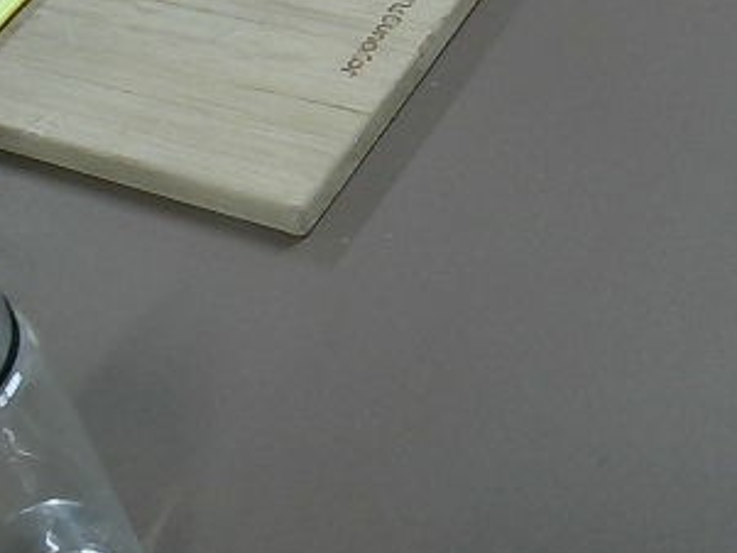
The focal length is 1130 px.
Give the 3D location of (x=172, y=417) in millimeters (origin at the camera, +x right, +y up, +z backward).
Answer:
(-74, -53, -419)

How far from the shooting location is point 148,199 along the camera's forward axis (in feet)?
1.66

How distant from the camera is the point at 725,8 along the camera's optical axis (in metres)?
0.55

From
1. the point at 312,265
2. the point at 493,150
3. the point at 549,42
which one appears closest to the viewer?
the point at 312,265

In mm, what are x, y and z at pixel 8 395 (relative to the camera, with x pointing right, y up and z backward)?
(-80, -26, -246)

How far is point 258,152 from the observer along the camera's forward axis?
0.49 m

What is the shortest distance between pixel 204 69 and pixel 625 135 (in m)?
0.19

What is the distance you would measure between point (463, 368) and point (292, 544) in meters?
0.09

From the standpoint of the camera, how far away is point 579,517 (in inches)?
14.67

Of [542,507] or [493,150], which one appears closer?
[542,507]

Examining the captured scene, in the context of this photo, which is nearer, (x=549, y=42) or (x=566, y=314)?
(x=566, y=314)

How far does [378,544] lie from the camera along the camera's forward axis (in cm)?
37.3

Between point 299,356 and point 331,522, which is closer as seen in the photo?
point 331,522

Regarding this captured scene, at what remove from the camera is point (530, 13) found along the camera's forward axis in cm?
56.3

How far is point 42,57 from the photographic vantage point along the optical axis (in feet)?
1.84

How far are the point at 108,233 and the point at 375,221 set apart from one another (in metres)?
0.12

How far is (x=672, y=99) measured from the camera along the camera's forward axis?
50.9 centimetres

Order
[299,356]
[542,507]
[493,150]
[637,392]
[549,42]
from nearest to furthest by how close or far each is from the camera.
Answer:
1. [542,507]
2. [637,392]
3. [299,356]
4. [493,150]
5. [549,42]

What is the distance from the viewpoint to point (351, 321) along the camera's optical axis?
44.2cm

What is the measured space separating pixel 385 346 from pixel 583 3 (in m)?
0.23

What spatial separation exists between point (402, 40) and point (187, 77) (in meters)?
0.10

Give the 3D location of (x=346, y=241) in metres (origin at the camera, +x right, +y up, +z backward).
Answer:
(-0.009, 0.014, -0.473)

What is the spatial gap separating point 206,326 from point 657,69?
0.23 m
